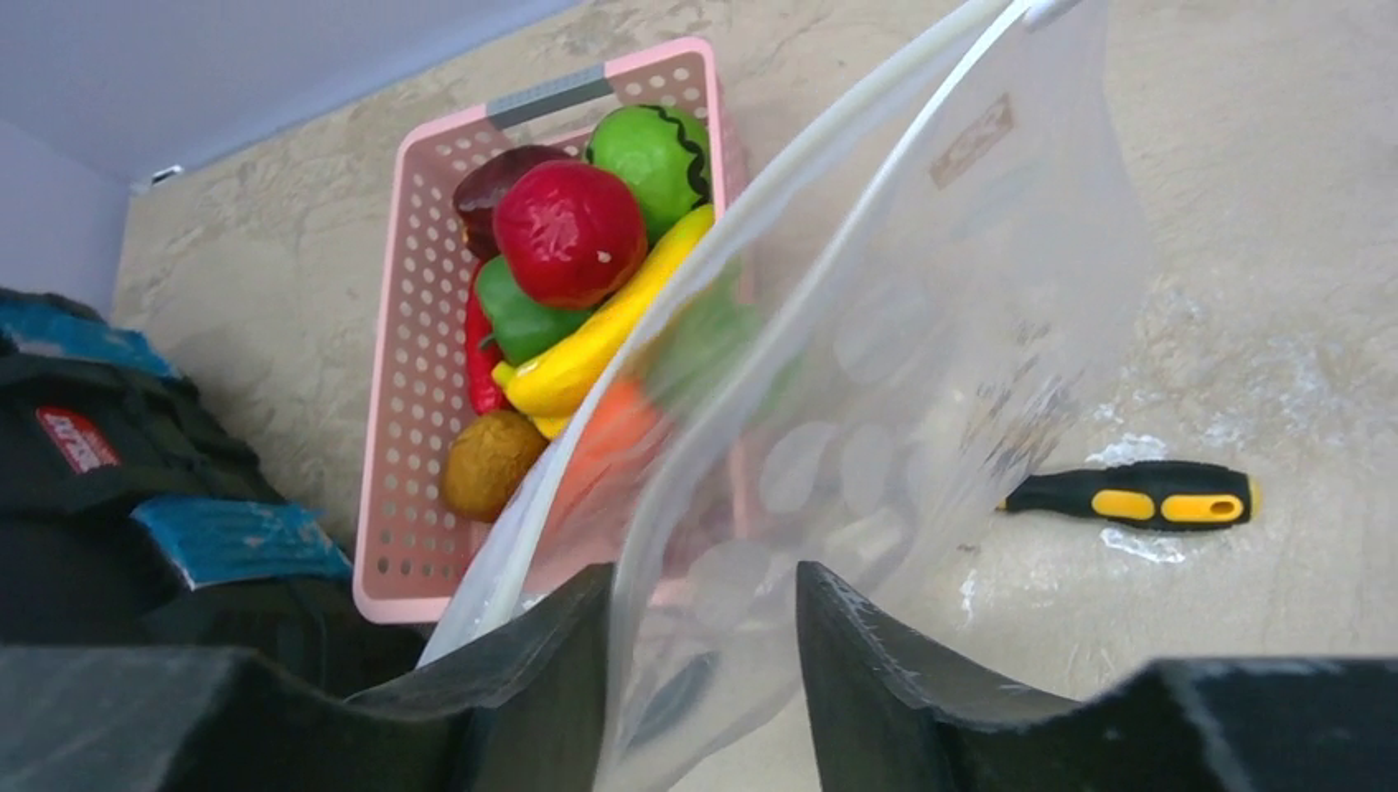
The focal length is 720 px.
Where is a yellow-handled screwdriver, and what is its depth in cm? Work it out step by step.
Pixel: (1158, 495)
Opposite edges: (1130, 464), (1130, 525)
Size in the image = 525 - 464 = 61 px
Actual size ≈ 2.7 cm
Distance = focal length · actual size / size in the image = 720 · 2.7 / 61 = 31.9 cm
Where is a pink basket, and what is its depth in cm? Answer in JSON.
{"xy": [414, 548], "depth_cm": 39.4}
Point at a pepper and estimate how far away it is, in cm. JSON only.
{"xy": [531, 325], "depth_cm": 38.8}
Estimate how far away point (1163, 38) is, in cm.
38.3
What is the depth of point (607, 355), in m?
0.366
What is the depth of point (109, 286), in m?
0.653
